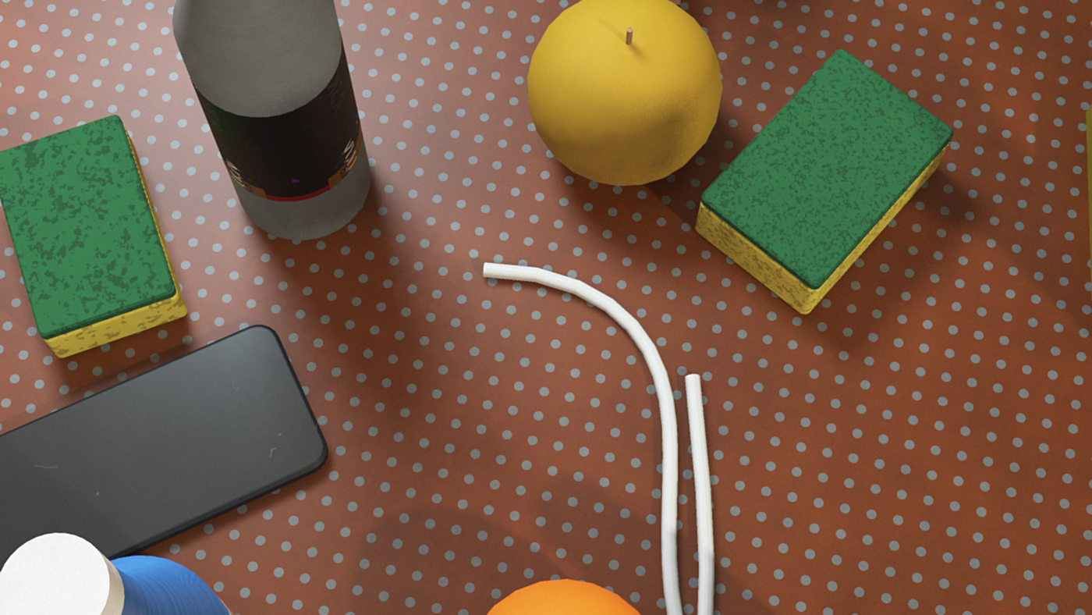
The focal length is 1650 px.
1. I'd like the distance from the camera to the spot at pixel <248, 126>. (in m)
Approx. 0.629 meters.
2. What is the distance between the spot at pixel <597, 601> and the sponge at <822, 180>, measured point to point, in m?
Approx. 0.210 meters.
3. What's the depth of the sponge at <822, 180> in this frame, in m?
Approx. 0.701 meters.
4. How much distance separates the camera from the spot at pixel <336, 186>, in m?
Approx. 0.695 meters.
